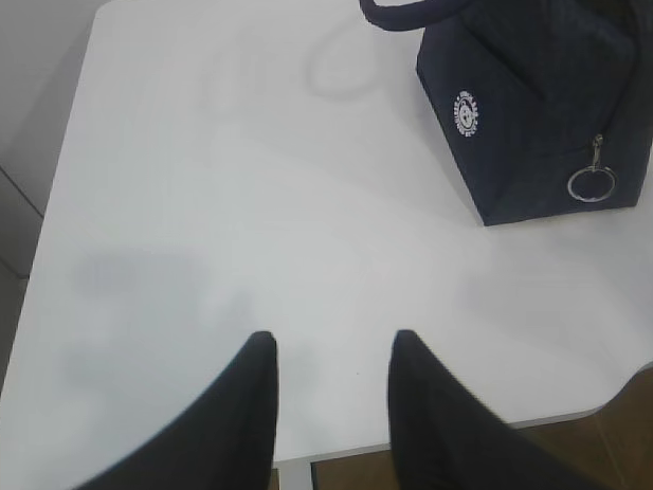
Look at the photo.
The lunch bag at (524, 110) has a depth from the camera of 312 millimetres.
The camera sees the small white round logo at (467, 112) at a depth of 370 millimetres.
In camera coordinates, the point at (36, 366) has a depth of 363 millimetres.
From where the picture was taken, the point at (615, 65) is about 277 millimetres away.
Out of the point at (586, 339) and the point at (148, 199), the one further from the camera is the point at (148, 199).
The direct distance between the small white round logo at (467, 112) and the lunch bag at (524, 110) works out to 62 millimetres.
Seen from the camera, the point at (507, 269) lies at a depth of 373 millimetres.
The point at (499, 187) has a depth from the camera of 360 millimetres.
